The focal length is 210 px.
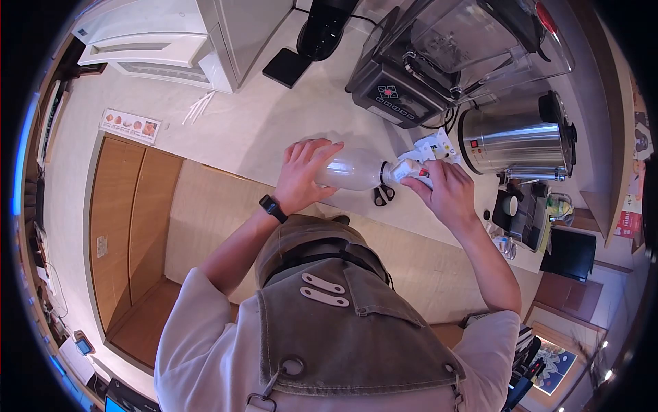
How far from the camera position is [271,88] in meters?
0.455

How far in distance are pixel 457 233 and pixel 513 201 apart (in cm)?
68.9

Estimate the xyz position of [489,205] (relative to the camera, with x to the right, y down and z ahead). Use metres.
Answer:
(0.651, -0.009, 0.731)

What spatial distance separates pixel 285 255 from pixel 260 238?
0.063 metres

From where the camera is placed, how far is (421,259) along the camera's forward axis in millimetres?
1741

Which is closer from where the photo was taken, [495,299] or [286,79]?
[495,299]

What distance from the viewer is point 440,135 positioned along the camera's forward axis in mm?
486

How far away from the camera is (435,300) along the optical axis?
1907mm

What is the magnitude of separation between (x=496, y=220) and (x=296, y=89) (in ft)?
3.102

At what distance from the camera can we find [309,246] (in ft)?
1.401

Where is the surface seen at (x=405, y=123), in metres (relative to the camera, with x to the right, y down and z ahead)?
(0.174, -0.215, 0.490)

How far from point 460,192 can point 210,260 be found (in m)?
0.430

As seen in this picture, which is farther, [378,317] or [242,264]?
[242,264]

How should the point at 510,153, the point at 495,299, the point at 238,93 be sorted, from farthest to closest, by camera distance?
the point at 510,153, the point at 238,93, the point at 495,299

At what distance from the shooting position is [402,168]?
32.4 cm

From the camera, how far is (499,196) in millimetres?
738

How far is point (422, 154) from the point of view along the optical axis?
48.4 cm

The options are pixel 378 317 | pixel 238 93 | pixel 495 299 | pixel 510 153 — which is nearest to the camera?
pixel 378 317

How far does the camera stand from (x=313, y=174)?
38.6 centimetres

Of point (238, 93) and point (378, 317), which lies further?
point (238, 93)

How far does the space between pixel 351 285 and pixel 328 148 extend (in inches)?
9.39

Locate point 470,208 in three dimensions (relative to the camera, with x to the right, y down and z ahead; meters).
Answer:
(0.230, 0.002, 0.312)

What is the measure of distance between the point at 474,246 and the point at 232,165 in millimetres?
545
